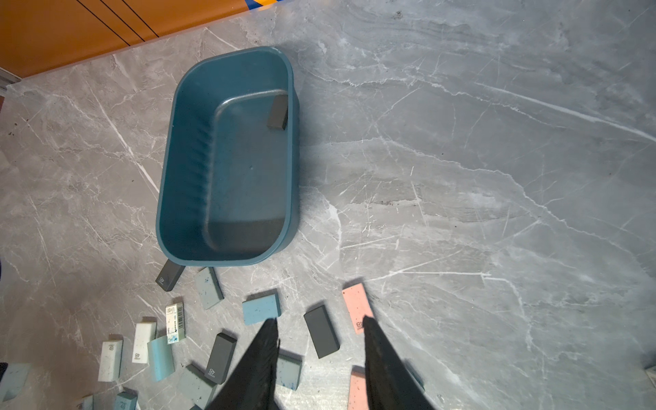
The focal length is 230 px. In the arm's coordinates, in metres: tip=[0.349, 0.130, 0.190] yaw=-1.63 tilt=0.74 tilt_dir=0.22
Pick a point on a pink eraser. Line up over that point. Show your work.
Pink eraser: at (354, 294)
Going straight down, the gripper lands at: (358, 288)
Error right in the image ≈ -0.004 m
Error up in the image ≈ -0.005 m
Image right, in the arm's axes = (cos(yaw), sin(yaw)) = (cos(-1.63), sin(-1.63)) = (-0.059, -0.998)
Image up, in the arm's axes = (-sin(yaw), cos(yaw)) = (0.998, -0.059)
Move = error right × image right + error up × image up = -0.004 × (-0.059, -0.998) + (-0.005) × (0.998, -0.059) = (-0.005, 0.004) m
Goal = tip + move = (0.349, 0.130) + (-0.005, 0.004) = (0.344, 0.134) m
Distance to move = √((-0.005)² + 0.004²) = 0.006 m
Lined up already (within 0.02 m)? 0.006 < 0.02, so yes
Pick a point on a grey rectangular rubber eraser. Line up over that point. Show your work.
Grey rectangular rubber eraser: at (219, 360)
Going straight down, the gripper lands at: (358, 288)
Error right in the image ≈ -0.163 m
Error up in the image ≈ -0.082 m
Image right, in the arm's axes = (cos(yaw), sin(yaw)) = (cos(-1.63), sin(-1.63)) = (-0.059, -0.998)
Image up, in the arm's axes = (-sin(yaw), cos(yaw)) = (0.998, -0.059)
Move = error right × image right + error up × image up = -0.163 × (-0.059, -0.998) + (-0.082) × (0.998, -0.059) = (-0.072, 0.168) m
Goal = tip + move = (0.349, 0.130) + (-0.072, 0.168) = (0.277, 0.298) m
Distance to move = √((-0.072)² + 0.168²) = 0.183 m
Lined up already (within 0.02 m)? 0.183 ≥ 0.02, so no
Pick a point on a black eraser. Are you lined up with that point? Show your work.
Black eraser: at (319, 326)
Going straight down, the gripper lands at: (358, 288)
Error right in the image ≈ -0.043 m
Error up in the image ≈ -0.040 m
Image right, in the arm's axes = (cos(yaw), sin(yaw)) = (cos(-1.63), sin(-1.63)) = (-0.059, -0.998)
Image up, in the arm's axes = (-sin(yaw), cos(yaw)) = (0.998, -0.059)
Move = error right × image right + error up × image up = -0.043 × (-0.059, -0.998) + (-0.040) × (0.998, -0.059) = (-0.037, 0.045) m
Goal = tip + move = (0.349, 0.130) + (-0.037, 0.045) = (0.312, 0.175) m
Distance to move = √((-0.037)² + 0.045²) = 0.058 m
Lined up (within 0.02 m)? 0.058 ≥ 0.02, so no
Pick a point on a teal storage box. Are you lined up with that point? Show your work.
Teal storage box: at (229, 192)
Going straight down, the gripper lands at: (358, 288)
Error right in the image ≈ -0.176 m
Error up in the image ≈ 0.112 m
Image right, in the arm's axes = (cos(yaw), sin(yaw)) = (cos(-1.63), sin(-1.63)) = (-0.059, -0.998)
Image up, in the arm's axes = (-sin(yaw), cos(yaw)) = (0.998, -0.059)
Move = error right × image right + error up × image up = -0.176 × (-0.059, -0.998) + 0.112 × (0.998, -0.059) = (0.122, 0.169) m
Goal = tip + move = (0.349, 0.130) + (0.122, 0.169) = (0.471, 0.299) m
Distance to move = √(0.122² + 0.169²) = 0.208 m
Lined up (within 0.02 m)? 0.208 ≥ 0.02, so no
